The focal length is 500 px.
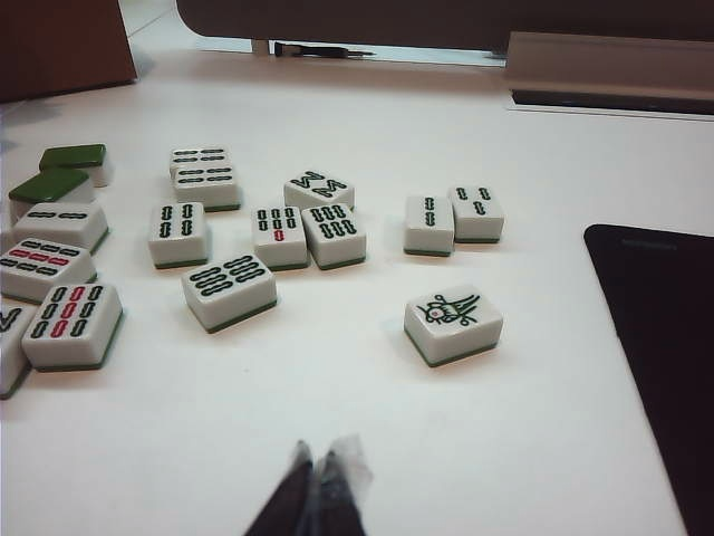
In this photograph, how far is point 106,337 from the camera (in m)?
0.270

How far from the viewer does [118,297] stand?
0.289 meters

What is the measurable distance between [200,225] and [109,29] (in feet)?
1.217

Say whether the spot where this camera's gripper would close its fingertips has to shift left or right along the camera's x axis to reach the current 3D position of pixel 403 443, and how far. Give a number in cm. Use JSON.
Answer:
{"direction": "right", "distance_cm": 2.6}

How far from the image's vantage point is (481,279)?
33.2cm

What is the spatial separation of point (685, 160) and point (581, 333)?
29.7 cm

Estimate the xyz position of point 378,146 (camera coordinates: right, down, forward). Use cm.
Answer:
(1.2, -11.9, 49.2)

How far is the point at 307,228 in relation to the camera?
0.338 m

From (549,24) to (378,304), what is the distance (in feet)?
1.701

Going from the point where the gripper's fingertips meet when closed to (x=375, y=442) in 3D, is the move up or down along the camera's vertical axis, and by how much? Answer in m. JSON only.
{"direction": "down", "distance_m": 0.042}

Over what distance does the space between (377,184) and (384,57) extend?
0.383 meters

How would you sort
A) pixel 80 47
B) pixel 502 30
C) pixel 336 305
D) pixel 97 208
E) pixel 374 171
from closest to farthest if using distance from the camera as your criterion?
pixel 336 305 < pixel 97 208 < pixel 374 171 < pixel 80 47 < pixel 502 30

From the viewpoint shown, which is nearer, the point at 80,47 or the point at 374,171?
the point at 374,171

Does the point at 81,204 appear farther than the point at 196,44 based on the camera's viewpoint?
No

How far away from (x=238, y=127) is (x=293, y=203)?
0.602 feet

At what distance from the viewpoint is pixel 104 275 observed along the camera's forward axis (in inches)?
12.81

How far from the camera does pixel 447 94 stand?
613mm

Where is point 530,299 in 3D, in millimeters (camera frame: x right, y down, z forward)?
(102, 19, 316)

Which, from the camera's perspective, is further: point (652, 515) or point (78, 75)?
point (78, 75)

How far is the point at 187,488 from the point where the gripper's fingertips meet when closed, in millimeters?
147

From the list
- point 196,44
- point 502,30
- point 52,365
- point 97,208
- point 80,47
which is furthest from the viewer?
point 196,44

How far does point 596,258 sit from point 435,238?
0.113m

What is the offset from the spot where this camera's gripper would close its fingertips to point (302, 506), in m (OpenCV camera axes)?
(-0.017, 0.059, 0.113)

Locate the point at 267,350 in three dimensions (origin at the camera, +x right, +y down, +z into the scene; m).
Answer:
(-0.054, 0.044, 0.278)

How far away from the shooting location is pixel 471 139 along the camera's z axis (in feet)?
1.674

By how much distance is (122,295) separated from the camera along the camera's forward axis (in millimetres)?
310

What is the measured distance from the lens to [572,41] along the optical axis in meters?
0.623
